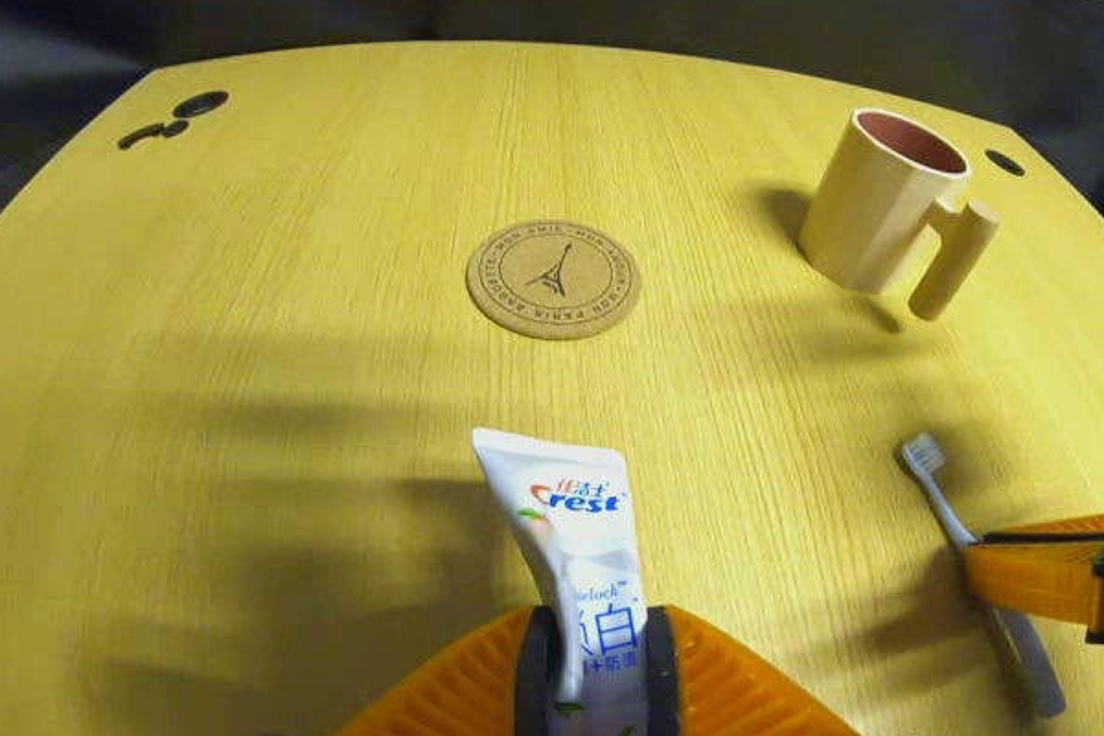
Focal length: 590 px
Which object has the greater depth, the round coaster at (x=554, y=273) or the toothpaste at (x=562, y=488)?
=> The more distant is the round coaster.
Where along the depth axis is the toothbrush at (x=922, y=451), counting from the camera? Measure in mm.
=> Estimated at 269 mm.
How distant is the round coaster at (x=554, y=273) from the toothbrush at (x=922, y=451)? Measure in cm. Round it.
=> Roughly 22 cm in a straight line.
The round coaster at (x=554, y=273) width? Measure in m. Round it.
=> It's about 0.09 m across.
